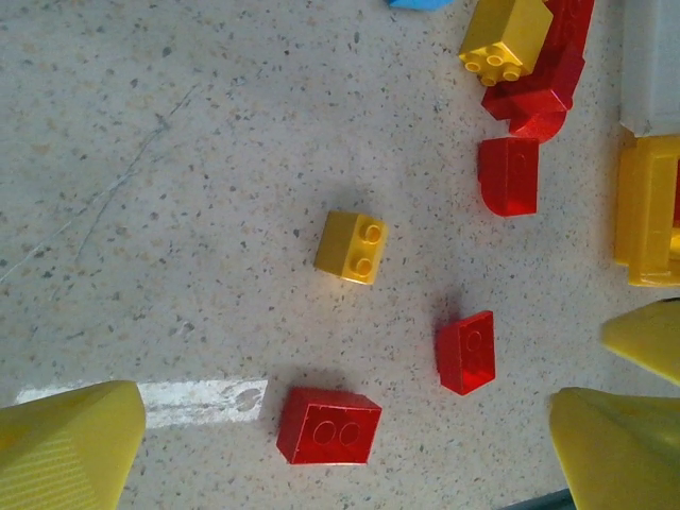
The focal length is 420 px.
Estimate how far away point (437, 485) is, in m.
0.292
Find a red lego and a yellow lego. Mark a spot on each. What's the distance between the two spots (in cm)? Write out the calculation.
Red lego: at (329, 425), depth ≈ 21.0 cm
Yellow lego: at (353, 239), depth ≈ 19.4 cm
Offset across the image ≈ 9.5 cm
Depth offset = 21.0 − 19.4 = 1.6 cm
Distance = √(offset across the image² + depth offset²) = √(9.5² + 1.6²) = 9.6 cm
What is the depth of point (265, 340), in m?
0.209
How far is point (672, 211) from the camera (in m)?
0.322
